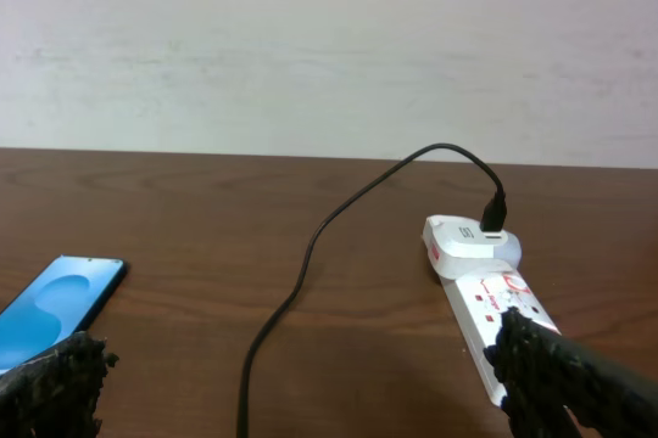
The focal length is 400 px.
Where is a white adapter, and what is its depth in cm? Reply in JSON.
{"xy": [474, 256], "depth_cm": 31.6}
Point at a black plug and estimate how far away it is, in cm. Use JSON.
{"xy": [492, 219], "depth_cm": 33.0}
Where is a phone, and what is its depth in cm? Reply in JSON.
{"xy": [54, 309], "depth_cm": 32.2}
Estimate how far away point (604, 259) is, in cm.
39.4
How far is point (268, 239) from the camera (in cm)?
42.5
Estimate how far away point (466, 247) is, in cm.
32.0
